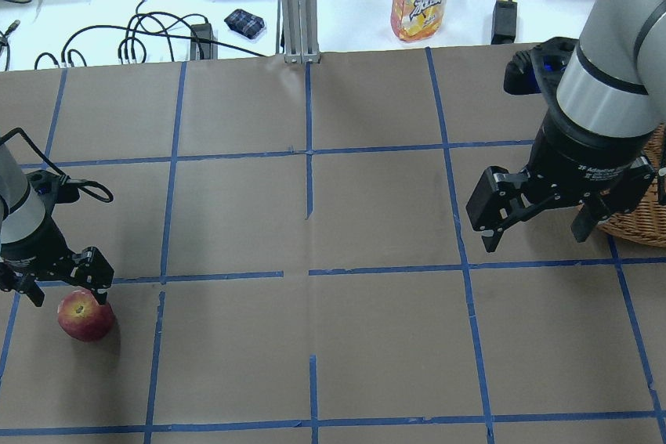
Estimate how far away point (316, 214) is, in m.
0.929
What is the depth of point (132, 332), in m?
0.862
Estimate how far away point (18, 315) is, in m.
0.879
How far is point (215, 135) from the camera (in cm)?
101.1
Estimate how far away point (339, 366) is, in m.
0.818
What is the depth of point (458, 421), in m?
0.774
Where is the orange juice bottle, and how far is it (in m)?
(410, 19), 1.146 m
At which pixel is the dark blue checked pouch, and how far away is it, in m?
(247, 24), 1.208 m
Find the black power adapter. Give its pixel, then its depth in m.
(503, 19), 1.158 m
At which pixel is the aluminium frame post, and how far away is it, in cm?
(298, 17), 97.5 cm
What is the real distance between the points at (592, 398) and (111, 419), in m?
0.693
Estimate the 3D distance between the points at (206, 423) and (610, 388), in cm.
58.3
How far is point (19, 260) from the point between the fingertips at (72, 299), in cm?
14.5
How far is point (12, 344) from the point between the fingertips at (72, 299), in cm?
16.9
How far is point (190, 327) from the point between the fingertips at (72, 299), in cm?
17.7
